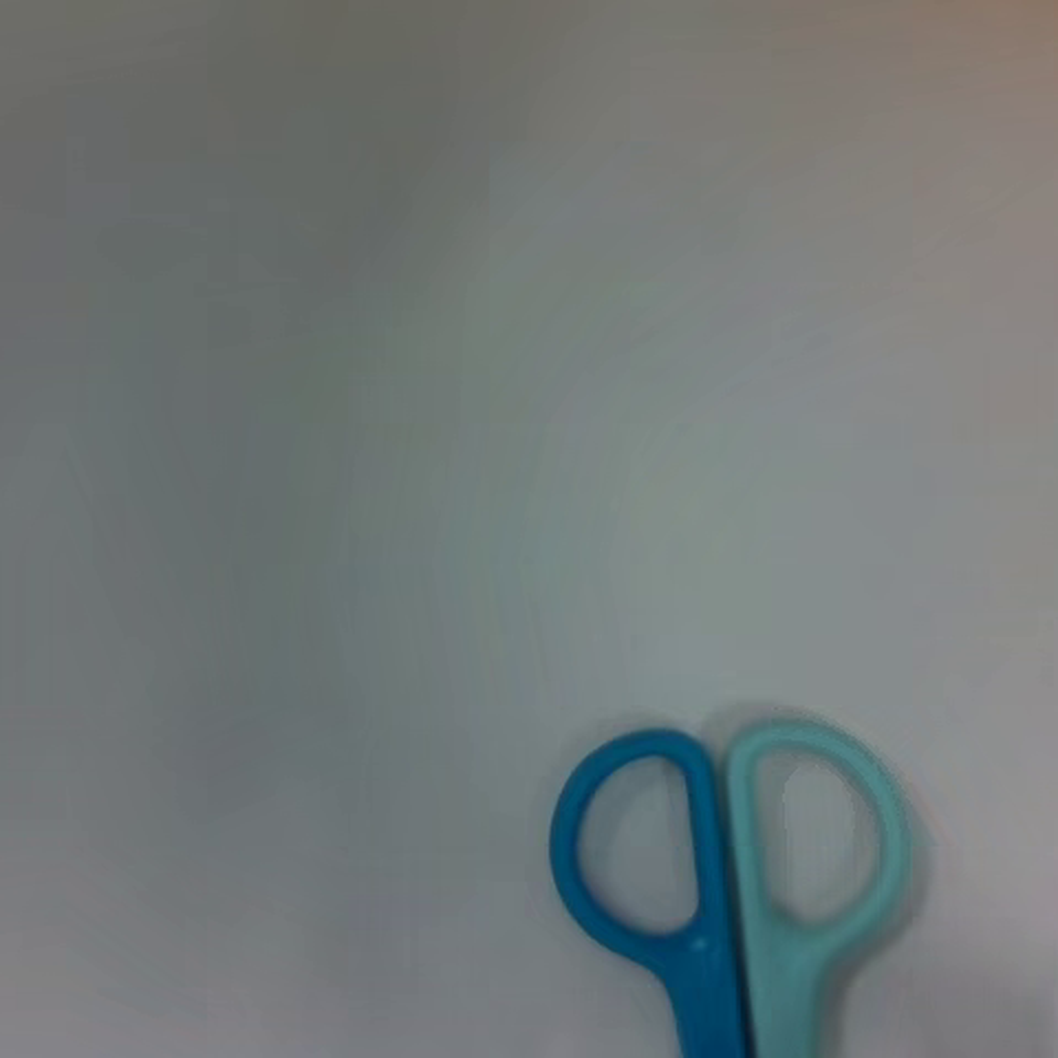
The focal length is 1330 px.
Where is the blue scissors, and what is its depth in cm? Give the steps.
Pixel: (746, 970)
Edges: (558, 888), (909, 888)
Size in pixels = 909 - 558 = 351 px
Real size: about 5.1 cm
Depth = focal length * real size / size in pixels = 1330 * 5.1 / 351 = 19.3 cm
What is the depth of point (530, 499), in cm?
21.9
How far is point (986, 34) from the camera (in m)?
0.22
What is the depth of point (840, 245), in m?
0.22
